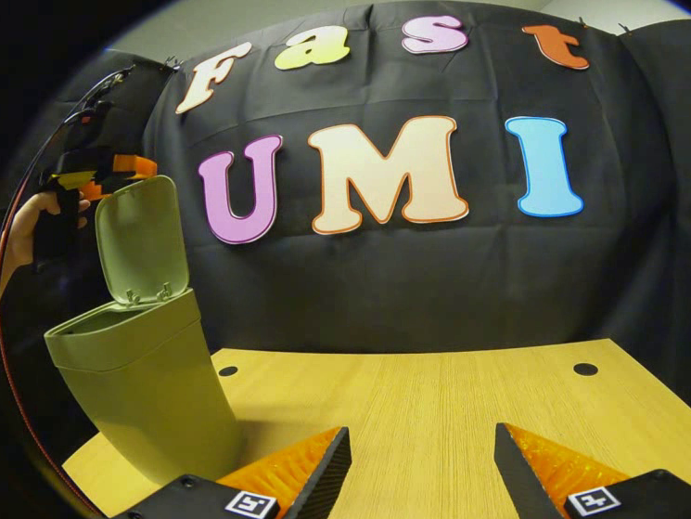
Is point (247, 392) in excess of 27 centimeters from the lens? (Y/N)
Y
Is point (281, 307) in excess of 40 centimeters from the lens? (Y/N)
Y
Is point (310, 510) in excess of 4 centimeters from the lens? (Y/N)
Y
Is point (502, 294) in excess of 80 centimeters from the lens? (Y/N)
N
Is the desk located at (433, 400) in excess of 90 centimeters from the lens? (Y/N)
N
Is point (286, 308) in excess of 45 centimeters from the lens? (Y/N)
Y
